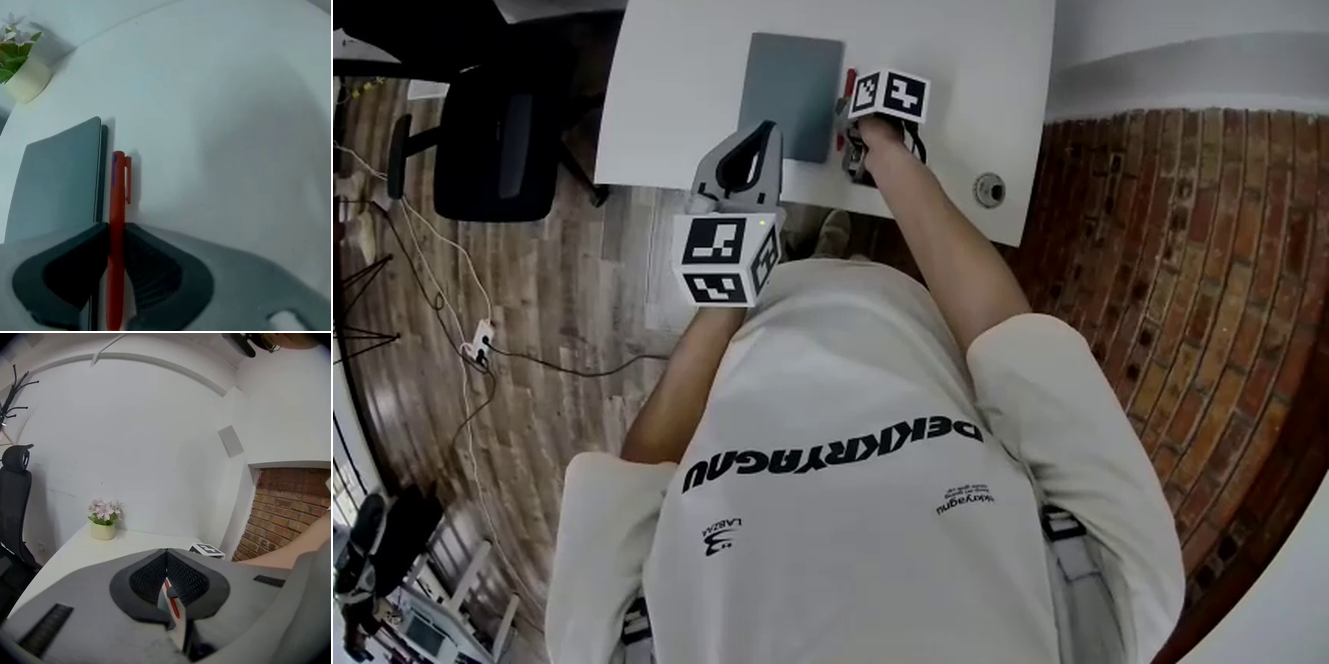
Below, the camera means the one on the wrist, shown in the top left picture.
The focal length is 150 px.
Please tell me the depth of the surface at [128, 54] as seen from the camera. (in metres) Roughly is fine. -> 0.20 m
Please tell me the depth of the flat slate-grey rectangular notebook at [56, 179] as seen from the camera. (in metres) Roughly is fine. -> 0.13 m
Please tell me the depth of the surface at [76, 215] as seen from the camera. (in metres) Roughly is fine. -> 0.11 m
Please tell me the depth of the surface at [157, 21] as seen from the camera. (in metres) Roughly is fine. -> 0.23 m
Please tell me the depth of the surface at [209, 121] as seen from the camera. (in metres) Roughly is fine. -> 0.13 m
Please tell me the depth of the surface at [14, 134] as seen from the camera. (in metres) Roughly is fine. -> 0.23 m
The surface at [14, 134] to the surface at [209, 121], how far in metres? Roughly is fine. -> 0.39 m
